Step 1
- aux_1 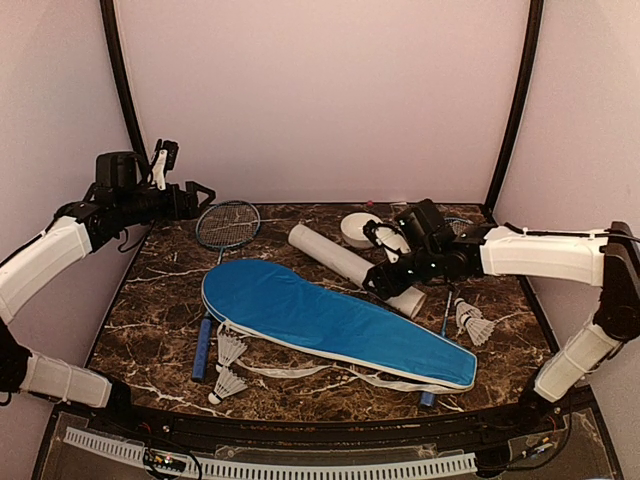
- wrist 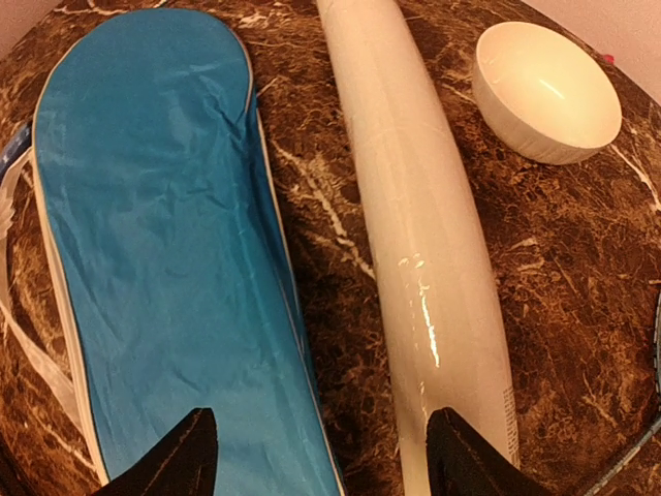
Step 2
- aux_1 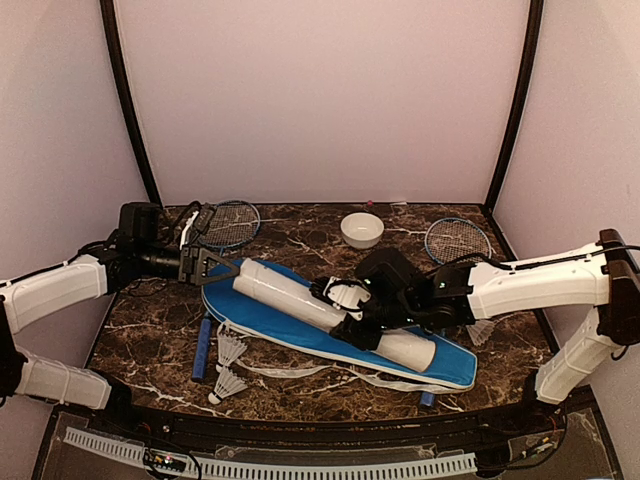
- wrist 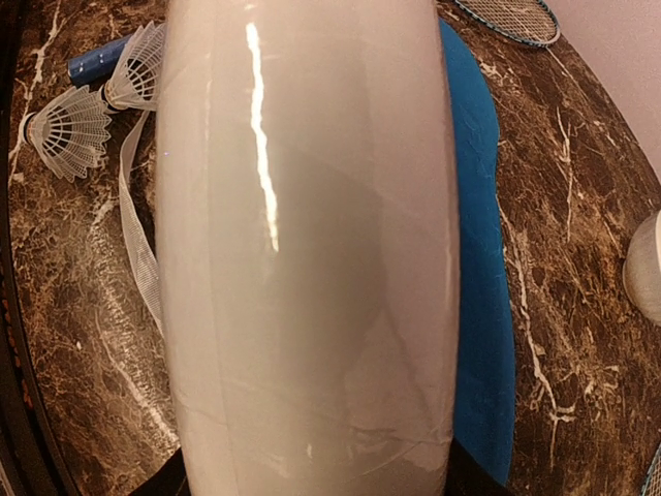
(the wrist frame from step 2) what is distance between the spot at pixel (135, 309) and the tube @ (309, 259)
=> 18.2 cm
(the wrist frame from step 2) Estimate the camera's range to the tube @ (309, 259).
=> 5.4 cm
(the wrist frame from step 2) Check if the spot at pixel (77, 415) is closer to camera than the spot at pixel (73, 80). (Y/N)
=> Y
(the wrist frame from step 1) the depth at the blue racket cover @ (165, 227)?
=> 22.2 cm
